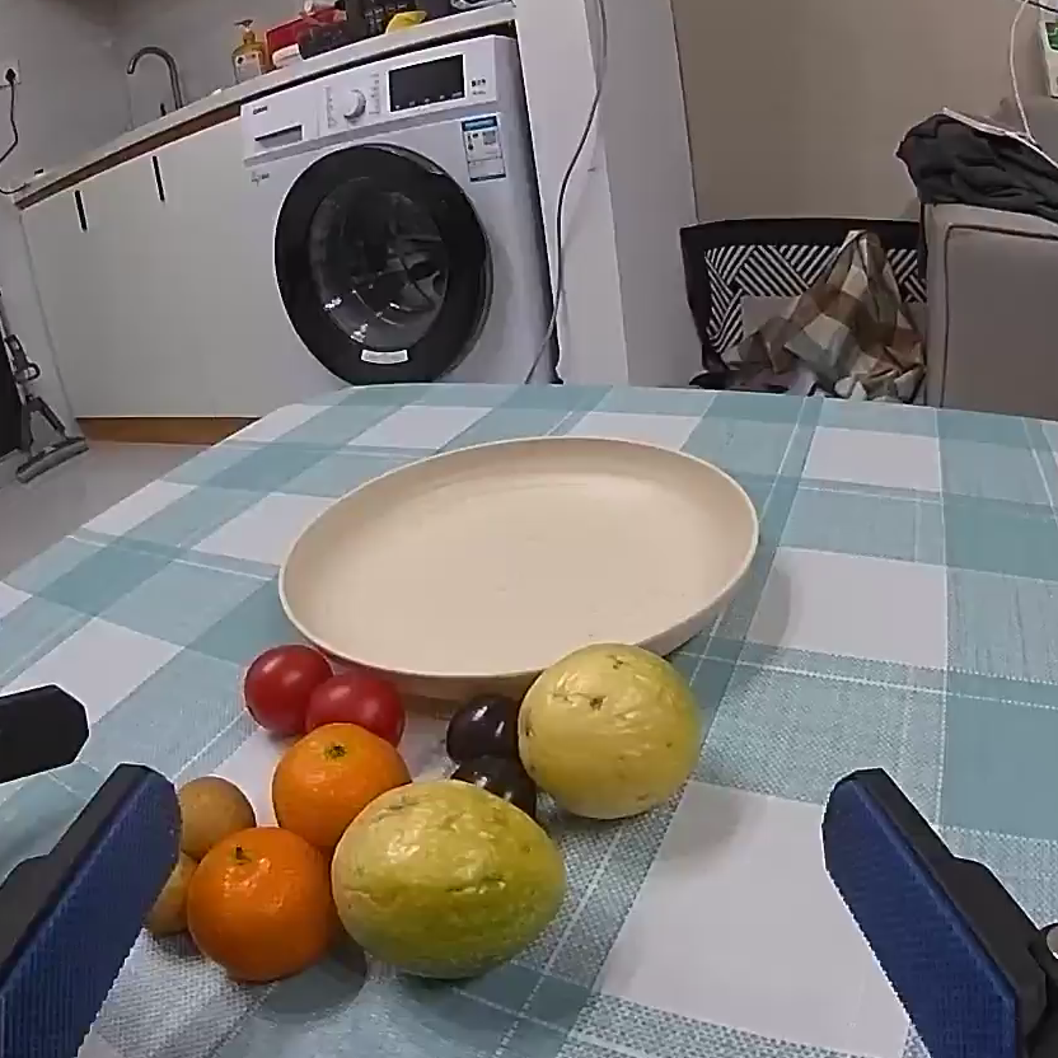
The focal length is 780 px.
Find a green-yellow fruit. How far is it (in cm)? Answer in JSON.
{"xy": [448, 880], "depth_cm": 15.2}
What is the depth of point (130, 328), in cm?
193.3
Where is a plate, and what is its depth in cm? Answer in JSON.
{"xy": [462, 570], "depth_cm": 34.1}
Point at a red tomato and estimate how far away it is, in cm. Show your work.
Location: (277, 691)
Opposite edges: (268, 730), (299, 644)
Size in the image = √((299 - 268)² + (730 - 644)²) = 91 px
Actual size ≈ 3.1 cm
Distance = focal length · actual size / size in the image = 780 · 3.1 / 91 = 26.6 cm
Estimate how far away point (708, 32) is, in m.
1.33
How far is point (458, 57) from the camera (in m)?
1.09
